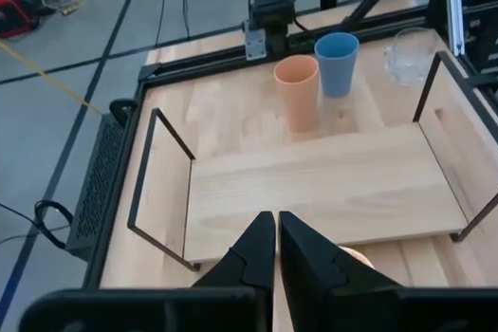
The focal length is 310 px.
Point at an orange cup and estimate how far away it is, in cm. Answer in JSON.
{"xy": [297, 69], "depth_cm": 57.7}
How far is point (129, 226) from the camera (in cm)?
36.0
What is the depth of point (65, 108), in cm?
238.7
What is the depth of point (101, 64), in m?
2.71
